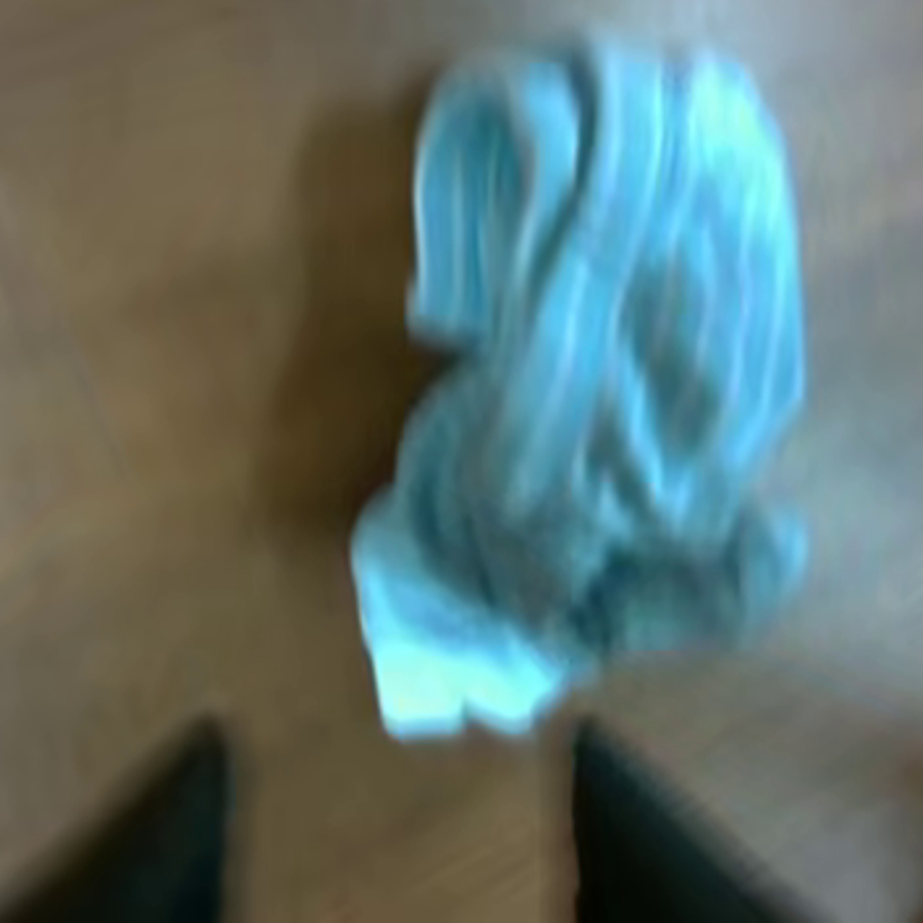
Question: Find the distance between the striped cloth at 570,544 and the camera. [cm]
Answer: 21.1 cm

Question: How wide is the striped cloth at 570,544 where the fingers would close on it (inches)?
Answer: 3.5 in

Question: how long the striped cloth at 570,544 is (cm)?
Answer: 16.8 cm

